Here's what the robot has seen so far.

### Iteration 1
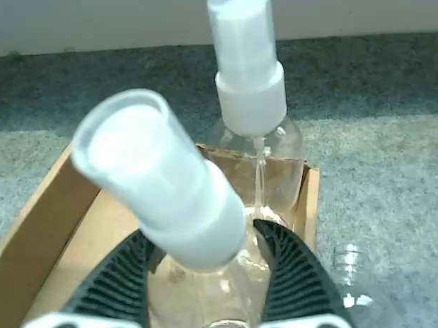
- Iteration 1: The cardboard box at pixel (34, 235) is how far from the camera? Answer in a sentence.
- I'd say 7.1 inches.
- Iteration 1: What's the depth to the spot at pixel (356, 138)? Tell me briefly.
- Close to 9.2 inches.

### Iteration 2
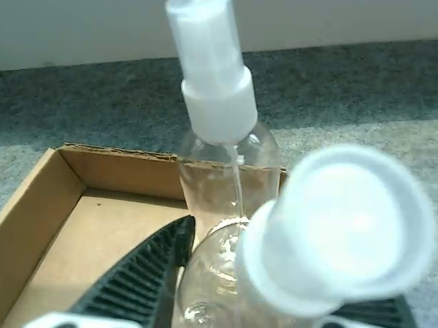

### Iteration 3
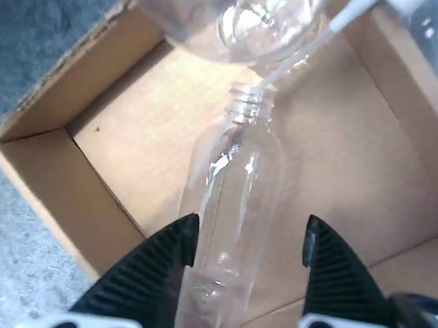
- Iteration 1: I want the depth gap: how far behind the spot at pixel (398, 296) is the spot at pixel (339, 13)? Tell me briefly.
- Close to 5.1 inches.

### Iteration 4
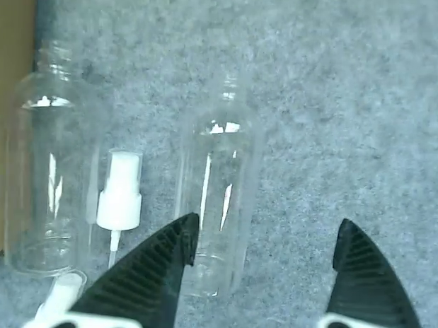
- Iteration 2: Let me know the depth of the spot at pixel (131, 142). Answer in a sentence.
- The camera is 10.1 inches from the spot at pixel (131, 142).
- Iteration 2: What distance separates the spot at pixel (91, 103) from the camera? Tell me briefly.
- Maybe 11.6 inches.
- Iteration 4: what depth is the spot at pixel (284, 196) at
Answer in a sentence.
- It's 7.5 inches away.
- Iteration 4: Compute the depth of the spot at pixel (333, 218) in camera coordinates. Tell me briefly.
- Estimated at 7.6 inches.
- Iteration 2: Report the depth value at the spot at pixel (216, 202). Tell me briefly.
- Roughly 5.4 inches from the viewpoint.
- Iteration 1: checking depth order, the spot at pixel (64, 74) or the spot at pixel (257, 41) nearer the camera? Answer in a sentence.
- That's the spot at pixel (257, 41).
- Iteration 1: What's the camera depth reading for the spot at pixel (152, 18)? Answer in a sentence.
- That's 12.3 inches.
